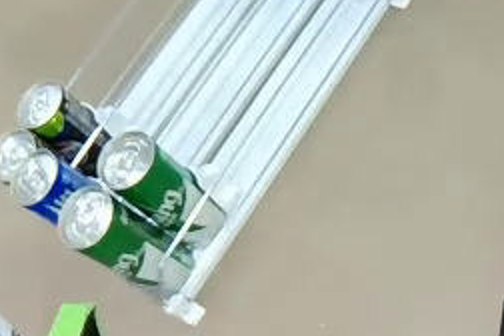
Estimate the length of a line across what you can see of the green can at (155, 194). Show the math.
Real span ≈ 4.8 cm
Edge pixels: (141, 211), (181, 166)
Span in the image = √((181 − 141)² + (211 − 166)²) = 60 px
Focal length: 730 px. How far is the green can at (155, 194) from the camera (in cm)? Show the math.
Depth = focal length × real span / span in the image = 730 × 4.8 / 60 = 58.4 cm
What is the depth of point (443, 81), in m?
0.65
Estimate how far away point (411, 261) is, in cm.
57.7
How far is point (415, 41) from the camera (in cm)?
68.6
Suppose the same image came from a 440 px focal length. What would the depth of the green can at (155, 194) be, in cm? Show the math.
Depth = focal length × real span / span in the image = 440 × 4.8 / 60 = 35.2 cm
